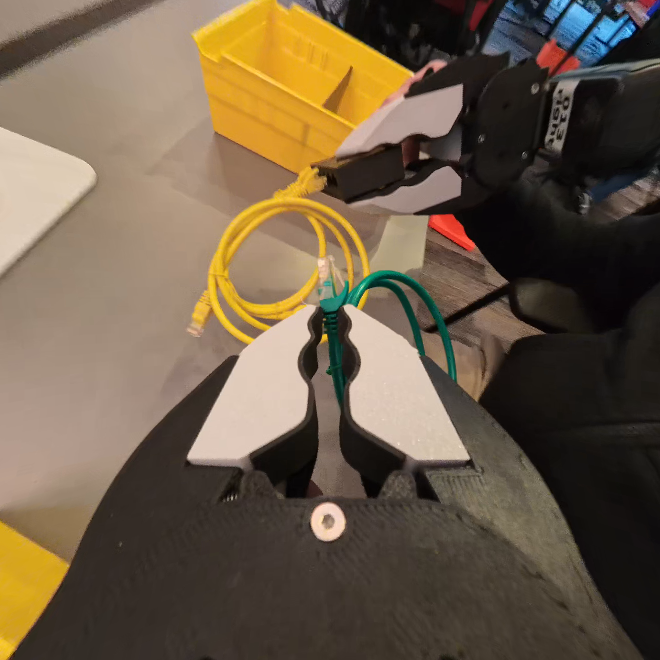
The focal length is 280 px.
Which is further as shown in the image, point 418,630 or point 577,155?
point 577,155

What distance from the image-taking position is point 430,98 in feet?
0.610

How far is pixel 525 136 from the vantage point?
20.5 cm

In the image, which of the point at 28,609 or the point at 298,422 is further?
the point at 28,609

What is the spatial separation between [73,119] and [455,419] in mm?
515

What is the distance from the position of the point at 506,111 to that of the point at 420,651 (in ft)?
0.901

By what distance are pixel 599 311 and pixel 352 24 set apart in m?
1.856

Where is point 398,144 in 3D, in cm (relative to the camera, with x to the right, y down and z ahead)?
(4.9, -13.4, 20.0)

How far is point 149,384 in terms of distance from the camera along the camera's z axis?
0.808 feet

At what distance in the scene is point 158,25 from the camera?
0.459 m

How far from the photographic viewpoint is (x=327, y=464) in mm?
263

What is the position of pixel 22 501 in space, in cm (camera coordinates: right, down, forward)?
(-21.6, 12.1, 19.4)

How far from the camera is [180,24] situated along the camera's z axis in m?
0.478

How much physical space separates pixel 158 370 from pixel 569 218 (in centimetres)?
48.4

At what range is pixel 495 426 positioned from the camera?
7.0cm

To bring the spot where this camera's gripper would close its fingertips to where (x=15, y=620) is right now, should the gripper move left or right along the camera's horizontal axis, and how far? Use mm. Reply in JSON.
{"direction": "left", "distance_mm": 135}

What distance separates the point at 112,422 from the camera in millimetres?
228

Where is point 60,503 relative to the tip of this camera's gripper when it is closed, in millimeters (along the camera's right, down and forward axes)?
(-195, 136, 57)

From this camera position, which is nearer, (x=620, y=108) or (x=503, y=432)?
(x=503, y=432)

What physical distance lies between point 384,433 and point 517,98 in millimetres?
250

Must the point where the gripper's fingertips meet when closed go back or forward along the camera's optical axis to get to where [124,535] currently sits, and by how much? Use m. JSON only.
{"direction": "back", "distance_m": 0.092}

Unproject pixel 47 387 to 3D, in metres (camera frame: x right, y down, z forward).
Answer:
(-0.228, 0.047, 0.224)

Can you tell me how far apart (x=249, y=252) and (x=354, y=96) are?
0.354 m

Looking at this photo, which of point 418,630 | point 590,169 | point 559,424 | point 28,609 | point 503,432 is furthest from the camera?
point 559,424

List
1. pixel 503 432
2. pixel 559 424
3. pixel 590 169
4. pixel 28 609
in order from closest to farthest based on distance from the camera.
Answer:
pixel 503 432 < pixel 28 609 < pixel 590 169 < pixel 559 424

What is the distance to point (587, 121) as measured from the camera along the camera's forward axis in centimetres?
15.5

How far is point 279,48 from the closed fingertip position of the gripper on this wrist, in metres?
0.538
